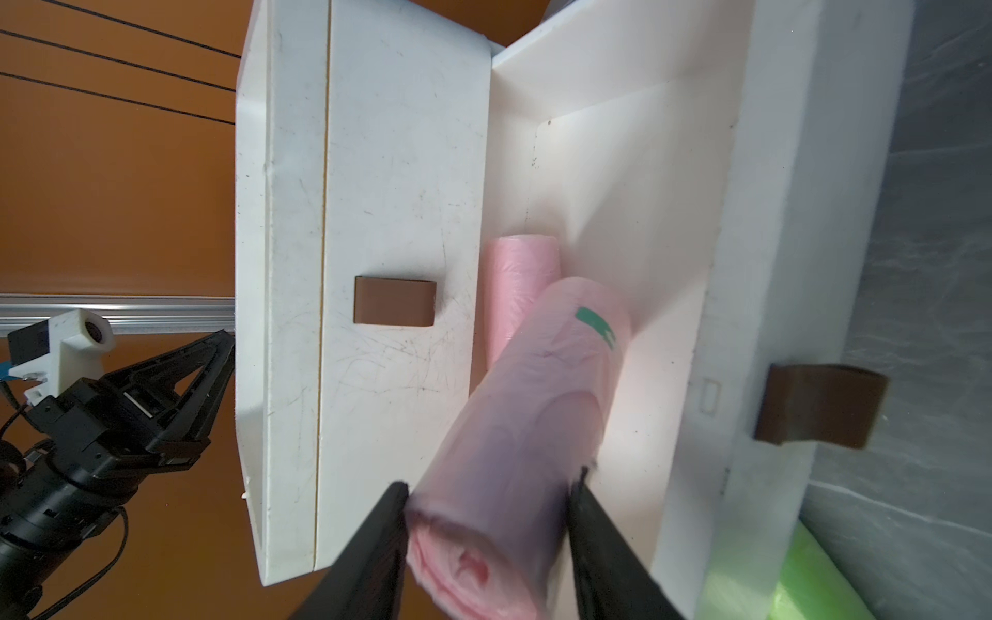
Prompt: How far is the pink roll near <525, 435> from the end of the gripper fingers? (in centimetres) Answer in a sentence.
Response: The fingertips are 2.0 cm from the pink roll near <525, 435>.

